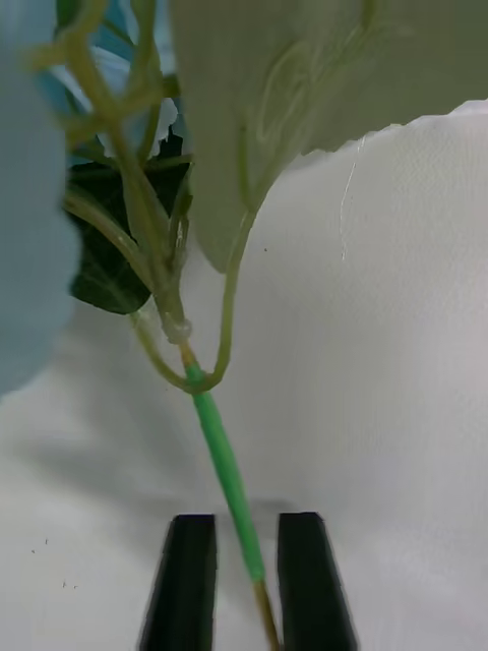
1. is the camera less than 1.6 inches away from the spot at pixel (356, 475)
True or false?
false
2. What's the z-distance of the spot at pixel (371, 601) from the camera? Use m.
About 0.104 metres.
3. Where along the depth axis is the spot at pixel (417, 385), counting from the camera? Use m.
Around 0.095 metres.
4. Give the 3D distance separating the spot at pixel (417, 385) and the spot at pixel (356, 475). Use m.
Looks like 0.027 metres.
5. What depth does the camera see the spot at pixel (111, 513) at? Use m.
I'd estimate 0.113 metres.
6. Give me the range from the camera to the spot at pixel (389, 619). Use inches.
Maybe 4.1 inches.
